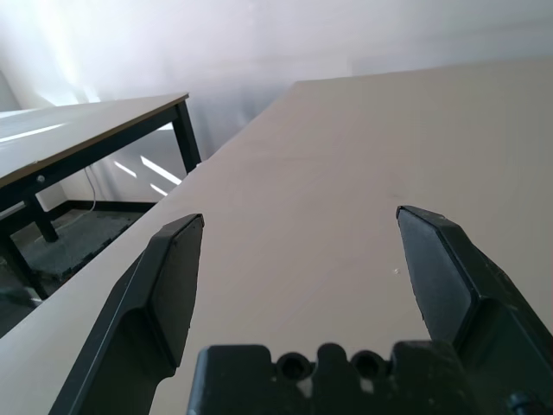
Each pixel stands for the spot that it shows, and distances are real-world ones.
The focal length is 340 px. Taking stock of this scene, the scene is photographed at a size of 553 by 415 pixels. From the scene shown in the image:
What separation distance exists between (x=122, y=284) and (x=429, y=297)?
0.275 ft

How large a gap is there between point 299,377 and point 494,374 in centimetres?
4.5

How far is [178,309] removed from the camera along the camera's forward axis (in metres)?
0.10

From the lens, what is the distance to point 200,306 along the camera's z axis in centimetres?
25.8

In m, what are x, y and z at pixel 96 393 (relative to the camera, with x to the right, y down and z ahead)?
(-0.033, 0.034, 0.063)

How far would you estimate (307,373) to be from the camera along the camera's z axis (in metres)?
0.06

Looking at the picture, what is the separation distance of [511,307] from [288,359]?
0.160 ft

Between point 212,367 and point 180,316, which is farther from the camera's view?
point 180,316

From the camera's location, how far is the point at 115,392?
0.07 meters

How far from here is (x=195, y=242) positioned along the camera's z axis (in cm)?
11.9

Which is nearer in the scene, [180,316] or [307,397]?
[307,397]

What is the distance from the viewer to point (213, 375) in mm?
60

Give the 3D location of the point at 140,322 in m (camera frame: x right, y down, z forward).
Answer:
(-0.031, 0.026, 0.078)

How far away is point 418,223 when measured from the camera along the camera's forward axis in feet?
0.35

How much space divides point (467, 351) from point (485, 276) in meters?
0.02

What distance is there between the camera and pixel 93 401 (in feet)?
0.20

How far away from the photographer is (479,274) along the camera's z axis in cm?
8.0

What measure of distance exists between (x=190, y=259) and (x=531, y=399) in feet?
0.30

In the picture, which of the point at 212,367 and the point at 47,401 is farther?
the point at 47,401

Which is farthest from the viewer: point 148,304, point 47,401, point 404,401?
point 47,401

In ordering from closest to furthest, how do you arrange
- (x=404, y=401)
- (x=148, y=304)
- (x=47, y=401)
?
(x=404, y=401)
(x=148, y=304)
(x=47, y=401)

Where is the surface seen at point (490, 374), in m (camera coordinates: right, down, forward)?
(0.048, 0.037, 0.075)
